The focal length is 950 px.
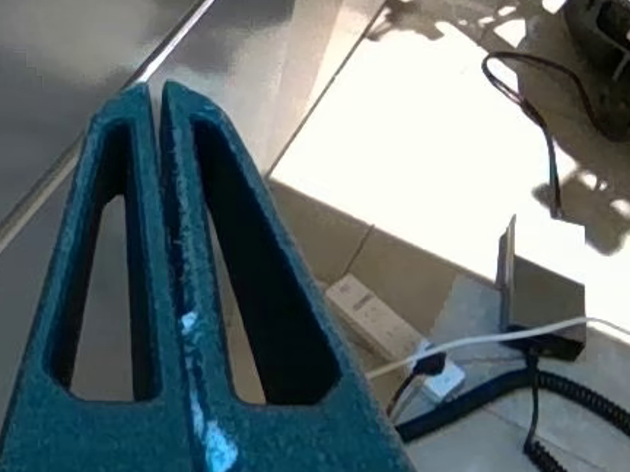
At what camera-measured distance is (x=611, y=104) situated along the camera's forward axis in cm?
169.5

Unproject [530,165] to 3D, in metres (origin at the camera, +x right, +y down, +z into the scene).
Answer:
(0.333, -0.119, 1.659)

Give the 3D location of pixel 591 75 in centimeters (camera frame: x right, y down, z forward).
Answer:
(46.6, -28.7, 180.5)

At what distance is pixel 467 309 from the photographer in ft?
4.776

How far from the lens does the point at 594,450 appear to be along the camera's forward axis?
135.6 cm

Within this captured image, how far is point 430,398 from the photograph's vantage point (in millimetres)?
1346

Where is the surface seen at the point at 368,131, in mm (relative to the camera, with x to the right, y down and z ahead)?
(82, -177, 1655)

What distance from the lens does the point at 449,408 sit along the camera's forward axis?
4.399 ft

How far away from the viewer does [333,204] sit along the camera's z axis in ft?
5.066

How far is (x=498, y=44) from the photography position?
72.78 inches

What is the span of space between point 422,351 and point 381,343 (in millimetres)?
55

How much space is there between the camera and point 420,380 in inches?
53.30

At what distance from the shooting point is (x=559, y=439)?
1.359 m

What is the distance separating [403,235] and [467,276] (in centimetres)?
10.9
